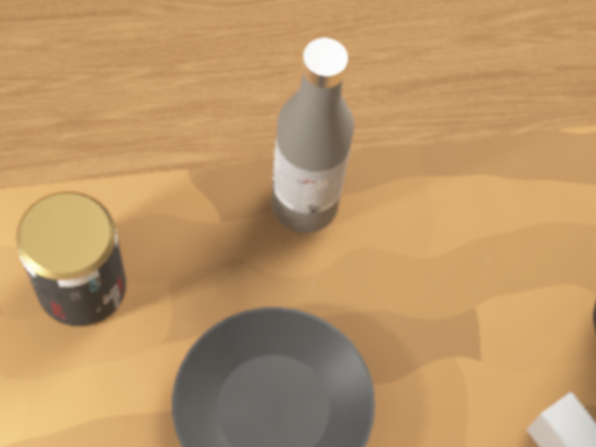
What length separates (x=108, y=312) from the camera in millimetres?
960

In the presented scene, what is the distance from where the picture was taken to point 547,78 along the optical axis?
2199mm

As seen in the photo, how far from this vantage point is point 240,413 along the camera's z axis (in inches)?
37.02

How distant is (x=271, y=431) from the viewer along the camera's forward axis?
935 millimetres

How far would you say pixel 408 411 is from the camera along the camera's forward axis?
953 mm

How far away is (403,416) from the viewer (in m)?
0.951

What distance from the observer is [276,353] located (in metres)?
0.964
